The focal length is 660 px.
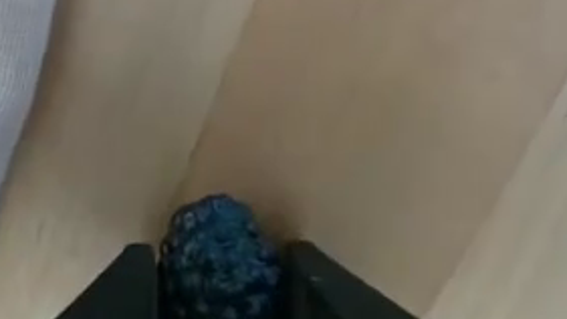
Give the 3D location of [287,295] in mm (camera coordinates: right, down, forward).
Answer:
(0, 20, 98)

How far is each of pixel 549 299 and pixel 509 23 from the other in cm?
4.4

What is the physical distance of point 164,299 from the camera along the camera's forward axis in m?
0.098

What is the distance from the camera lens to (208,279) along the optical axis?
96mm

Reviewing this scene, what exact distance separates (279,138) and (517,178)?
3.6cm

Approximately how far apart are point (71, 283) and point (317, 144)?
0.047m

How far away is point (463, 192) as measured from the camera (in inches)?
4.16

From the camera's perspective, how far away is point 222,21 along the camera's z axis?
0.315 feet

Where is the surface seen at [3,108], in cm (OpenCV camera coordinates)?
(-4.4, -0.8, 9.6)

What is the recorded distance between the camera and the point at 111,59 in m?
0.096

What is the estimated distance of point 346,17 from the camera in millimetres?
97

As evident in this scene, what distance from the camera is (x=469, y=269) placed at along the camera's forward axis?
0.358 ft

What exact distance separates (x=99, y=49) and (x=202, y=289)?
0.129 ft

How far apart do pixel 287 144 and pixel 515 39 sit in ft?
0.115

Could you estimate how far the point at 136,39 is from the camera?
9.6 cm

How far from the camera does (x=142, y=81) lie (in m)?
0.098

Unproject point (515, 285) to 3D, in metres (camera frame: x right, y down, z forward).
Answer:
(0.035, 0.020, 0.110)
